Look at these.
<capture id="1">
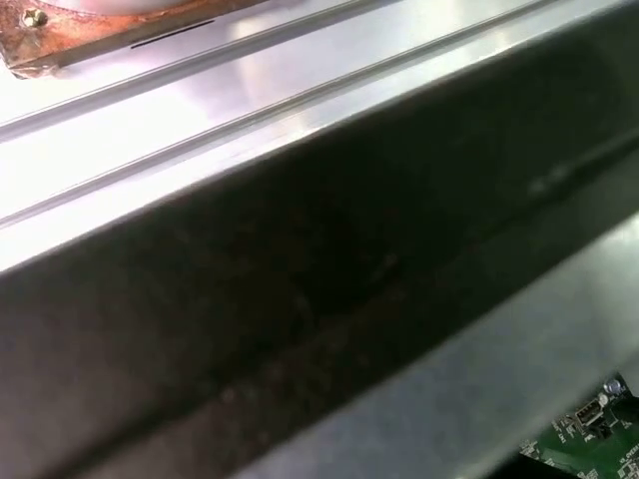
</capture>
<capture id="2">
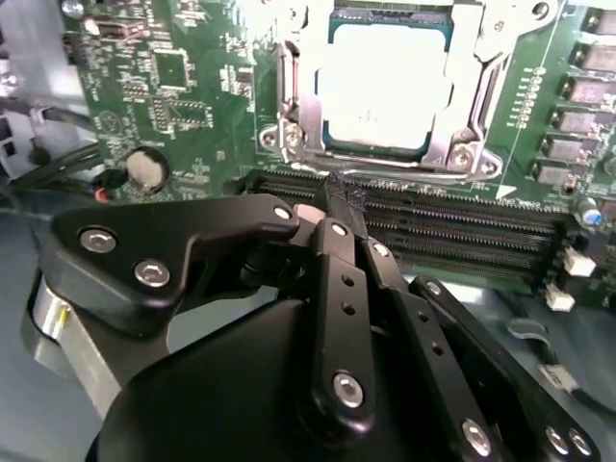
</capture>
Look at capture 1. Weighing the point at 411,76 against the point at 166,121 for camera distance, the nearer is the point at 166,121.
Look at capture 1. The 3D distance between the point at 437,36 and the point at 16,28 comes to 21 centimeters.
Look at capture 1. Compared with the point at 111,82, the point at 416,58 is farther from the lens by 3 centimeters.
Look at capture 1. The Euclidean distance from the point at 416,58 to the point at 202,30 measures 12 centimeters.
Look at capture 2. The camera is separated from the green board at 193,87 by 17 centimeters.
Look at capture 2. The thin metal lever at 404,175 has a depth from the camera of 16 centimeters.
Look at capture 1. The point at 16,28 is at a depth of 18 centimeters.
